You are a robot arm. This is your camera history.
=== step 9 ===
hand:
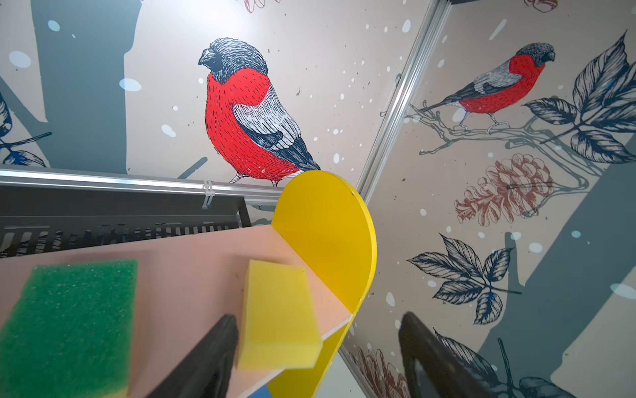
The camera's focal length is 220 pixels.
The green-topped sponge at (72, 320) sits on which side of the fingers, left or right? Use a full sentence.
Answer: The green-topped sponge at (72, 320) lies to the gripper's left.
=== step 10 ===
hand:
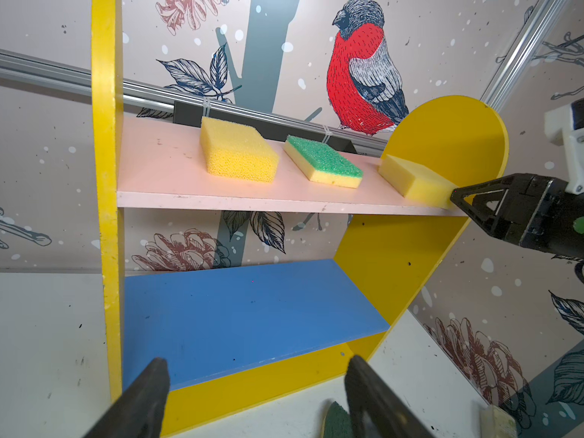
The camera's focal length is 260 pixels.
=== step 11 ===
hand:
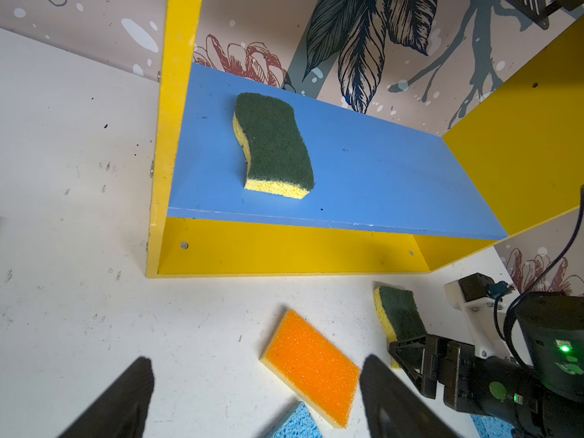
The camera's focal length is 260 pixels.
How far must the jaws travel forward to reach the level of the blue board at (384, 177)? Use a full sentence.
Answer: In the pointing direction, the distance still to close between the jaws and the blue board at (384, 177) is 263 millimeters.
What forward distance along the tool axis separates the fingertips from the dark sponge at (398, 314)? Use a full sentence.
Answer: Counting only the direction the gripper points, the dark sponge at (398, 314) is ahead of the jaw tips by 228 millimeters.
